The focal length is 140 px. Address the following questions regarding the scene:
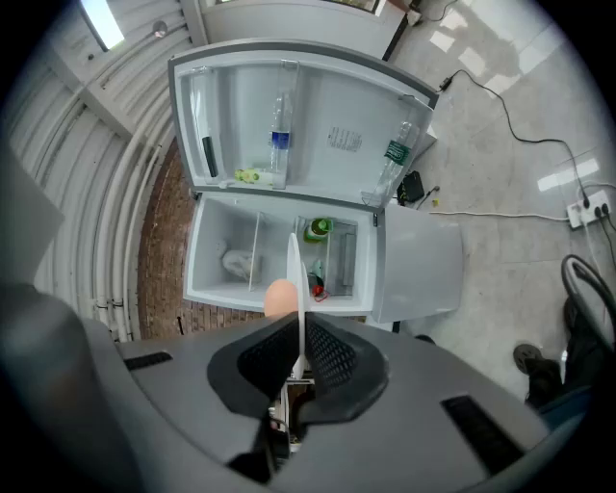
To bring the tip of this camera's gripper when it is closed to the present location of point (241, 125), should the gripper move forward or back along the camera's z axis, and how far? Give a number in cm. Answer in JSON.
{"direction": "forward", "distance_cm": 22.1}

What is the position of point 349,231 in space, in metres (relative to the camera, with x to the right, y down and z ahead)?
(0.218, -0.067, 0.740)

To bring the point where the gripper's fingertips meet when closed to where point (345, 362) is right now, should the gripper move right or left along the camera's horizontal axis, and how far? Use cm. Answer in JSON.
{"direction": "right", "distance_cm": 2.5}

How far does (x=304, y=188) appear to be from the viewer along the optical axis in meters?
0.494

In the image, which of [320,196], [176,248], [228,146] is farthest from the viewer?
[176,248]

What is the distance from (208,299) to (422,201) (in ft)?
5.287

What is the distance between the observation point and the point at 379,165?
41.5 cm

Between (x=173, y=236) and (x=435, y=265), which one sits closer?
(x=435, y=265)

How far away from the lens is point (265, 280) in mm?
946

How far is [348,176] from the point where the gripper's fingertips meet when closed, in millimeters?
475

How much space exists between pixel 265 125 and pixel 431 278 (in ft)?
3.002

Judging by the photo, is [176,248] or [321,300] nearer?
[321,300]

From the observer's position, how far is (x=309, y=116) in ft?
1.045

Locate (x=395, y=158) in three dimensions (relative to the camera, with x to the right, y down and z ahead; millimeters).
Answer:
(267, -264, 370)

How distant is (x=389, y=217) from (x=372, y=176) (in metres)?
0.209

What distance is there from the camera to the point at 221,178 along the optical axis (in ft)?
1.395

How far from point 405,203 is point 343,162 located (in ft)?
3.582

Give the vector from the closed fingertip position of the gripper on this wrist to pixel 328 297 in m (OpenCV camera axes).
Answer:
(0.109, 0.208, 0.585)

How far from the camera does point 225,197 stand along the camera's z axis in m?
0.570

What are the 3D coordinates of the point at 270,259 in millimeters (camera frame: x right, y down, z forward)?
(-253, 103, 970)

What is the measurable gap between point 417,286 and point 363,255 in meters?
0.292

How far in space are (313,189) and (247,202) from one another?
31.6cm

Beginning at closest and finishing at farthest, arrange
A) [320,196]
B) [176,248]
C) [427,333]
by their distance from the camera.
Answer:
[320,196]
[427,333]
[176,248]

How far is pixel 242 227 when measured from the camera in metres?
0.938

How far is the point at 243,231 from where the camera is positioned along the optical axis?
0.947m

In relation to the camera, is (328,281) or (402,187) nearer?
(328,281)

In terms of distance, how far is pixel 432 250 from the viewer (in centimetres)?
59.1
